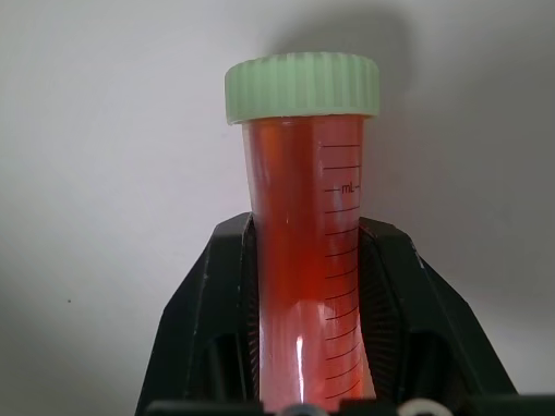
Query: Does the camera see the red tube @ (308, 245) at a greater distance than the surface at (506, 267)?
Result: no
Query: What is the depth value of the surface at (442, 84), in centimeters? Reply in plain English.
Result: Seen from the camera, the surface at (442, 84) lies at a depth of 10.1 centimeters.
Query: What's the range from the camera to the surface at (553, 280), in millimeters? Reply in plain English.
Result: From the lens, the surface at (553, 280) is about 107 millimeters away.
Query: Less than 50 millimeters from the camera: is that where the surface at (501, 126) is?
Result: no
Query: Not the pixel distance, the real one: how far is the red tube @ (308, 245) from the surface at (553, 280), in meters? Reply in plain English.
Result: The distance from the red tube @ (308, 245) to the surface at (553, 280) is 0.066 meters.
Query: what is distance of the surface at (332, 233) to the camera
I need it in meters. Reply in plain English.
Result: From the lens, the surface at (332, 233) is about 0.085 meters away.
